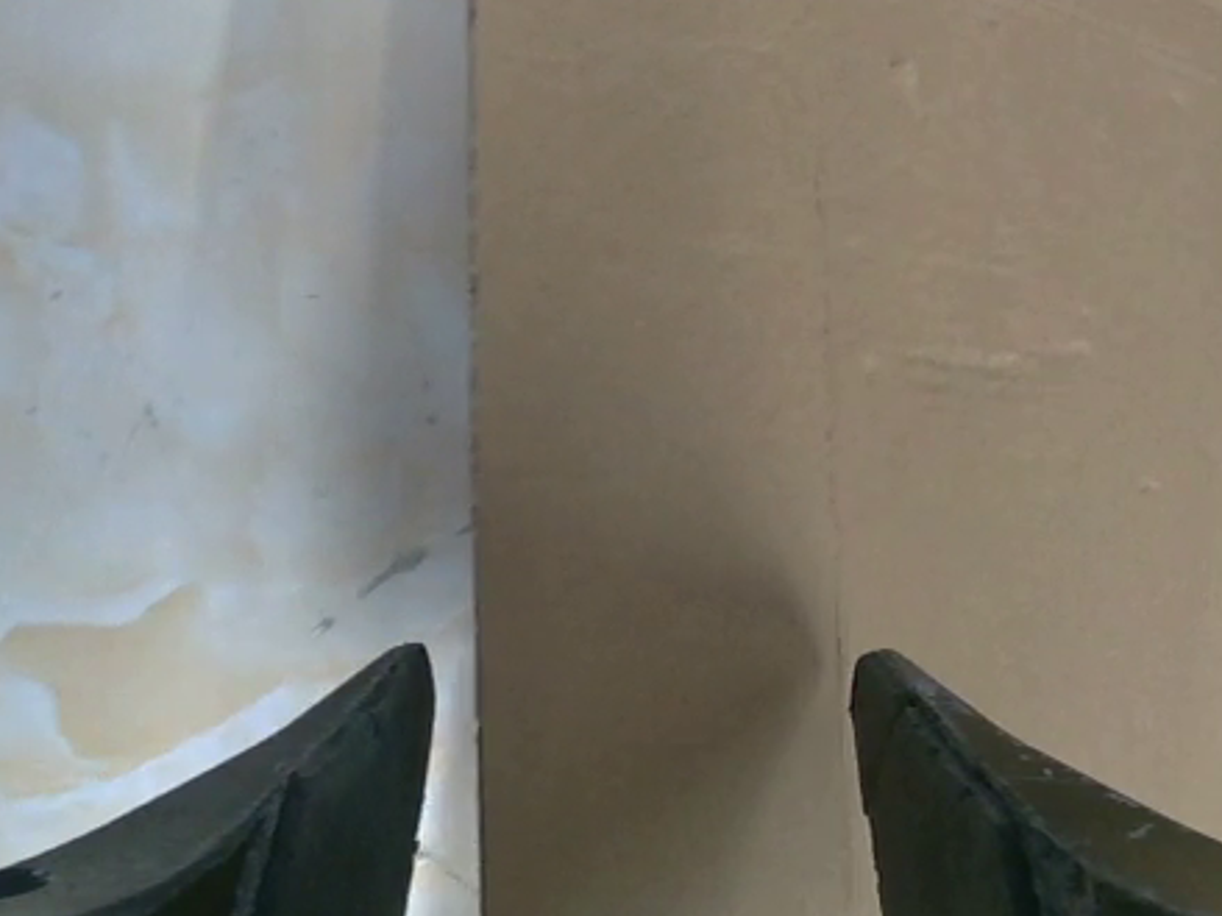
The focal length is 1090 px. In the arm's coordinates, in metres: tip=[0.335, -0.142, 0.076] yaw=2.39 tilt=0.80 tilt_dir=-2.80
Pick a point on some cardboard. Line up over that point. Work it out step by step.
Cardboard: at (1003, 288)
Going straight down, the gripper lands at: (655, 678)
Error right in the image ≈ 0.075 m
Error up in the image ≈ 0.054 m
Image right, in the arm's axes = (cos(yaw), sin(yaw)) = (cos(2.39), sin(2.39)) = (-0.731, 0.683)
Image up, in the arm's axes = (-sin(yaw), cos(yaw)) = (-0.683, -0.731)
Move = error right × image right + error up × image up = 0.075 × (-0.731, 0.683) + 0.054 × (-0.683, -0.731) = (-0.092, 0.012) m
New position = tip + move = (0.335, -0.142) + (-0.092, 0.012) = (0.243, -0.130) m
Distance to move = √((-0.092)² + 0.012²) = 0.093 m
Lined up before the move (within 0.02 m)? 0.093 ≥ 0.02, so no
